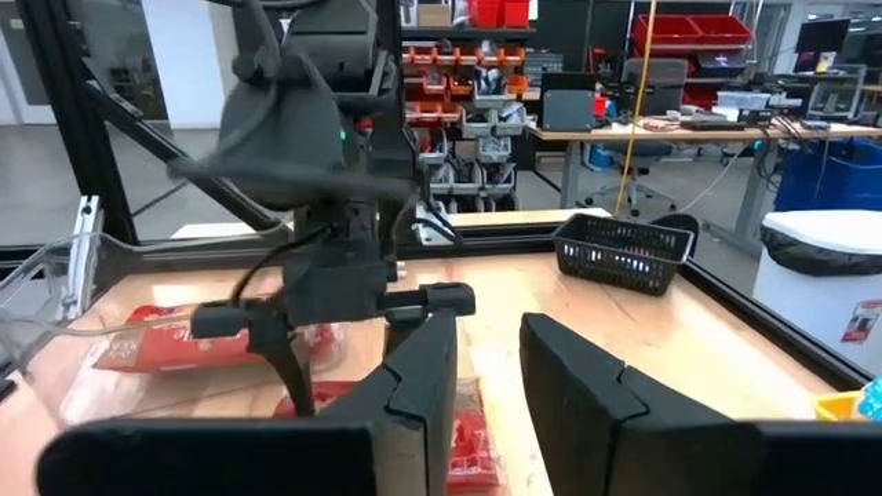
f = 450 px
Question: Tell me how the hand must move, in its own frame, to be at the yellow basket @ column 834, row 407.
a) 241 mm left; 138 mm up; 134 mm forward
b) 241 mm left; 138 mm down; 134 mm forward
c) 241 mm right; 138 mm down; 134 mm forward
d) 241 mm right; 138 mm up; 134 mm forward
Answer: c

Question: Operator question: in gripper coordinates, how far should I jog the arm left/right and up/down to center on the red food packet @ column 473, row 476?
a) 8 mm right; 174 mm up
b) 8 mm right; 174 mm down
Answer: b

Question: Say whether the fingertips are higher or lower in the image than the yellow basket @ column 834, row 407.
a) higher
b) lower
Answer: a

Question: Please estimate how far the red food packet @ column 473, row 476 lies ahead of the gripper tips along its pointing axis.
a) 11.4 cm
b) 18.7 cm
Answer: a

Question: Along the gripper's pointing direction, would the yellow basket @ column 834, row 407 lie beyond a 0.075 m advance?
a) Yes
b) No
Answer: a

